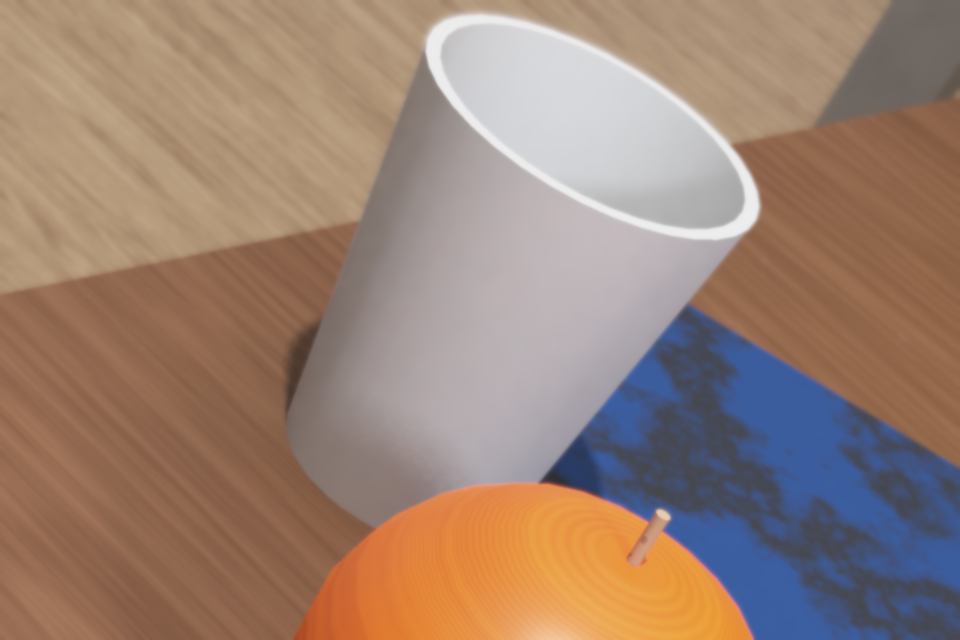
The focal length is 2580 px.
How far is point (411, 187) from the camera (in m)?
0.496
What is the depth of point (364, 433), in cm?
51.8
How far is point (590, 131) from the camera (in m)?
0.543
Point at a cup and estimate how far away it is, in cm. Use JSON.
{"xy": [508, 265], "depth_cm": 48.7}
